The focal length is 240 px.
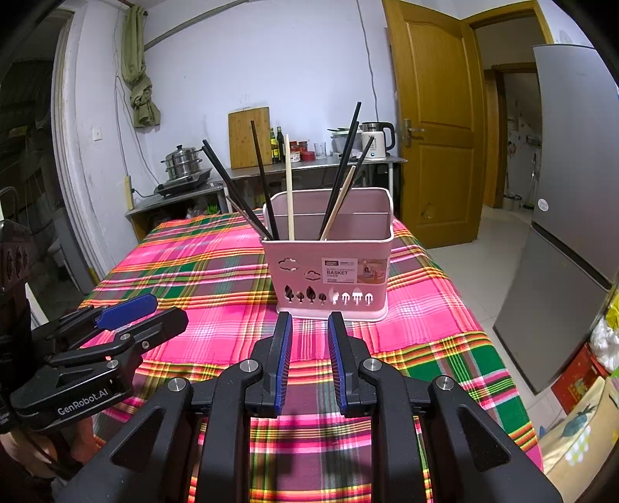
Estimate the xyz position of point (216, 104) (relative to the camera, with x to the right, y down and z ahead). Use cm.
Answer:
(-66.3, -113.9, 138.5)

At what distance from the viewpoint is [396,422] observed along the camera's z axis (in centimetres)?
5.1

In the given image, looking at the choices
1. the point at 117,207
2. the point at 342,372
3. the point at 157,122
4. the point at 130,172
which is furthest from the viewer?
the point at 157,122

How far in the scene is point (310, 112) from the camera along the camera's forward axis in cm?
148.5

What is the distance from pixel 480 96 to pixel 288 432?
6.994ft

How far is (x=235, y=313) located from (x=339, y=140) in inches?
59.11

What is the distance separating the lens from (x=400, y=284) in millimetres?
324

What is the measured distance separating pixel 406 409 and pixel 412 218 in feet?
5.582

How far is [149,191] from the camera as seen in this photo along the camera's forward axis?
1493 mm

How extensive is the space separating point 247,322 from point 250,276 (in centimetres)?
11.1

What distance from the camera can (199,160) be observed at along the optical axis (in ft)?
4.443

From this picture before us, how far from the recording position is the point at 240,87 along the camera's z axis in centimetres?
134.3

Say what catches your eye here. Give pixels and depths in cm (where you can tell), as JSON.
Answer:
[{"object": "kettle", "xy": [377, 139]}, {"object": "pink utensil basket", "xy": [329, 271], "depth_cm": 25.9}]

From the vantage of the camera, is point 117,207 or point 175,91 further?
point 175,91

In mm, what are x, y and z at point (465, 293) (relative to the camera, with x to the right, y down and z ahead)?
(988, 212, 1240)

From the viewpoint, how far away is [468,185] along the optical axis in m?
1.477

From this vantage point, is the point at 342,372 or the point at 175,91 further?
the point at 175,91

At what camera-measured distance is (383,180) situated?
1627 mm
